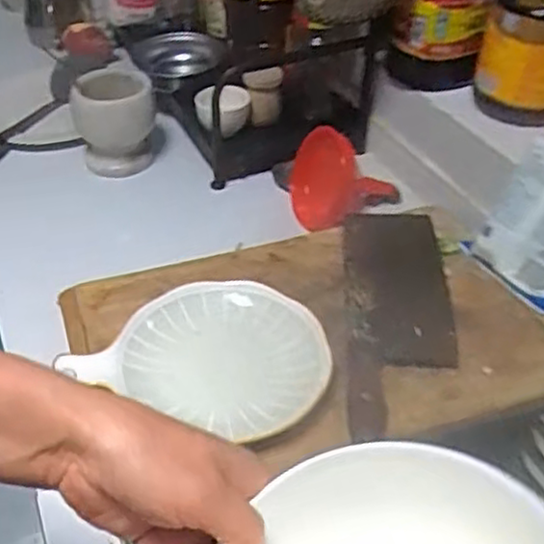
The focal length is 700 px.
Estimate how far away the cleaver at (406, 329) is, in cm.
67.1
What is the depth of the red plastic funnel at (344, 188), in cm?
85.6
